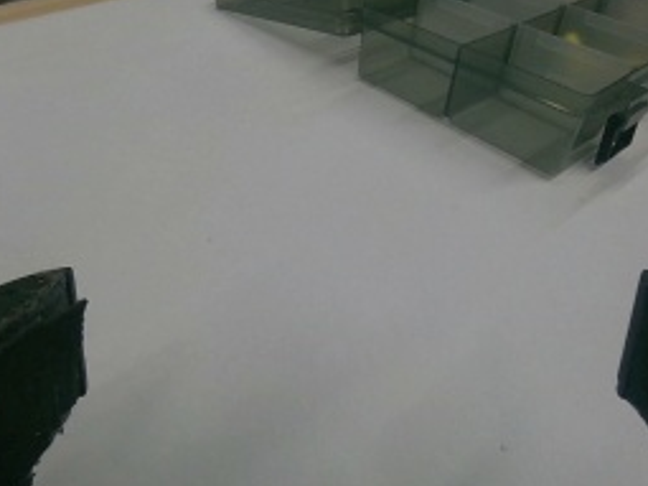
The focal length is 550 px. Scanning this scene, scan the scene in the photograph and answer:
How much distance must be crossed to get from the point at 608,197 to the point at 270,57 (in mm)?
201

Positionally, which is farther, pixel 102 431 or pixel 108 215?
pixel 108 215

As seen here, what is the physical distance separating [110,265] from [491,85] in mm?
186

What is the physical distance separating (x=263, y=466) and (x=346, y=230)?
0.339 feet

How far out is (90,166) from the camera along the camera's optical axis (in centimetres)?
24.6

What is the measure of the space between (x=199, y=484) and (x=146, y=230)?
10.7cm

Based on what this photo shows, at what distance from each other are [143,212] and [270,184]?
56 millimetres

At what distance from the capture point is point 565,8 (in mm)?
311

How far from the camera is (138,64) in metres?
0.318

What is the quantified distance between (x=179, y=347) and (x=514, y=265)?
13.0cm

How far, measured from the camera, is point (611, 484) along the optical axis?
156 mm

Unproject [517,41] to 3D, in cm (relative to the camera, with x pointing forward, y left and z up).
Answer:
(28.8, -9.9, 10.3)

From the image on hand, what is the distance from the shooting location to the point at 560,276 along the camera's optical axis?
215 mm

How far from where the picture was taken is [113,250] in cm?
20.9

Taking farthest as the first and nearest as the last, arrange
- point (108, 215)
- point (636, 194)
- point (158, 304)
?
1. point (636, 194)
2. point (108, 215)
3. point (158, 304)

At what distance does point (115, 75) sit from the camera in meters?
0.307

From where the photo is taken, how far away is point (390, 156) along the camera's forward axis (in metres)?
0.266

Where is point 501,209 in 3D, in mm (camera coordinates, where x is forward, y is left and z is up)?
(242, -77, 14)

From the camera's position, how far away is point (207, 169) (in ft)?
0.818

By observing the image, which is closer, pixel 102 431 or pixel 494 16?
pixel 102 431

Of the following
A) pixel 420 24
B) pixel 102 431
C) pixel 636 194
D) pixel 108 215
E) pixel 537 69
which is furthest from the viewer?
pixel 420 24

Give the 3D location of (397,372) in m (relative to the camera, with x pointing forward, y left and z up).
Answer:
(0.178, -0.024, -0.042)

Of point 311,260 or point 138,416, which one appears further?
point 311,260
